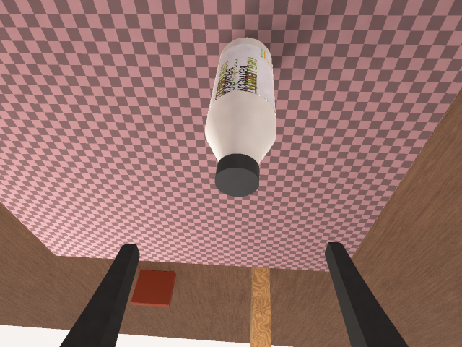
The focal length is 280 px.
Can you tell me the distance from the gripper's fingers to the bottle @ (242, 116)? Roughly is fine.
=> 0.10 m.
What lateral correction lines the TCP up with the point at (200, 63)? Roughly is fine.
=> Left by 0.03 m.
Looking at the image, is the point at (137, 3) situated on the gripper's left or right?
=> Left.
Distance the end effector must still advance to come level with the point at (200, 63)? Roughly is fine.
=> 0.22 m.
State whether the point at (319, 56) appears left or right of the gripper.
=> Right.
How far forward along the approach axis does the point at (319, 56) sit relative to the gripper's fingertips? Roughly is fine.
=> 0.21 m.
